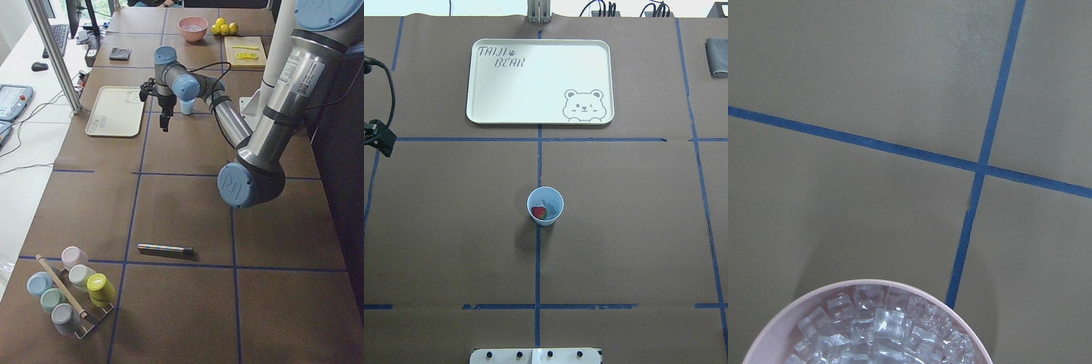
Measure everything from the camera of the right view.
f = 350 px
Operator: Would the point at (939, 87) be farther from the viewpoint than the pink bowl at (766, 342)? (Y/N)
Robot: Y
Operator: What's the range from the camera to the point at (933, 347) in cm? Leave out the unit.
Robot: 29.7
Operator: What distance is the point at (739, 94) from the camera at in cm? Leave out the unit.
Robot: 38.5
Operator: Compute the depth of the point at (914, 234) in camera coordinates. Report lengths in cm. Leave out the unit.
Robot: 35.9
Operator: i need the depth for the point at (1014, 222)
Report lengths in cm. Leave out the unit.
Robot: 35.2
